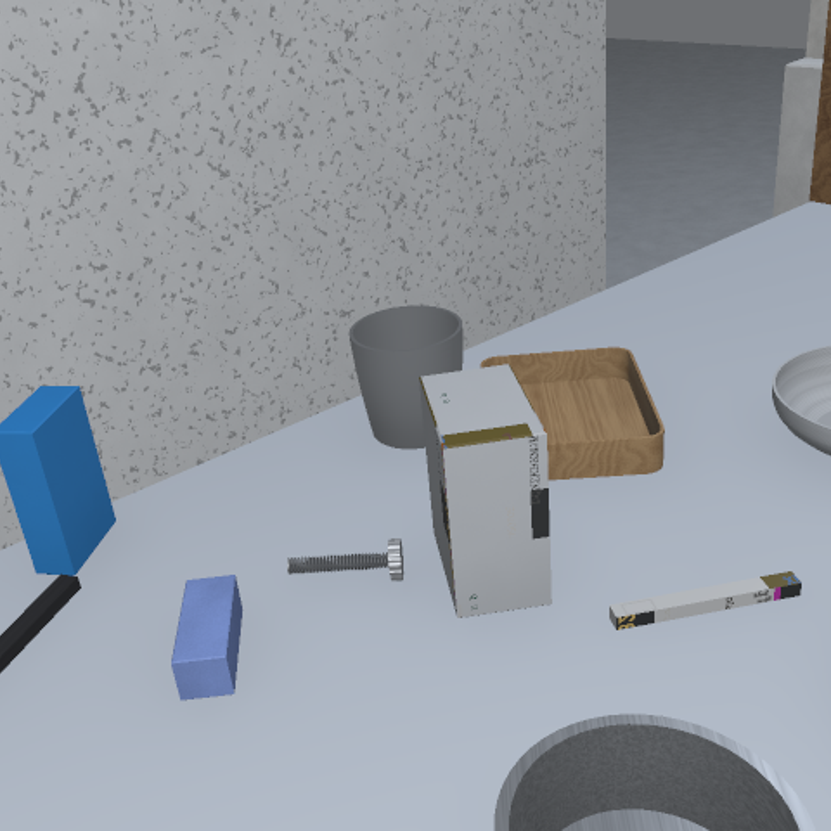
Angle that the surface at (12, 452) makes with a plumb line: 0 degrees
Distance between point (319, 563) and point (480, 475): 10.0cm
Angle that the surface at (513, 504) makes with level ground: 90 degrees
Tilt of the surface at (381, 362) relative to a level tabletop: 87 degrees
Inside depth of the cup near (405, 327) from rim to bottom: 6.1cm
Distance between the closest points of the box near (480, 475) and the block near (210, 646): 9.3cm
